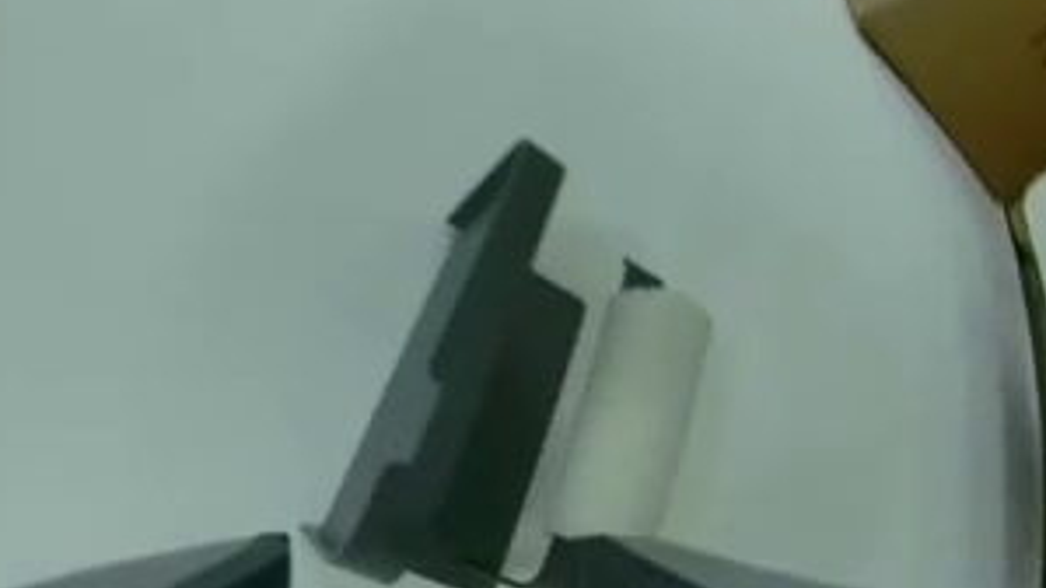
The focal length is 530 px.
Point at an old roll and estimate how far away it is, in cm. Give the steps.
Location: (638, 407)
Edge pixels: (582, 403), (687, 432)
Size in the image = √((687 − 582)² + (432 − 403)²) = 109 px
True size ≈ 4.2 cm
Depth = focal length × true size / size in the image = 530 × 4.2 / 109 = 20.4 cm
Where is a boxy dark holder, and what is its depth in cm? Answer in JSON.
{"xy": [463, 365], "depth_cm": 16.8}
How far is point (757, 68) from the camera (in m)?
0.460
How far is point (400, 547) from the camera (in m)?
0.148
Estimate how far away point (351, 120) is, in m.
0.282
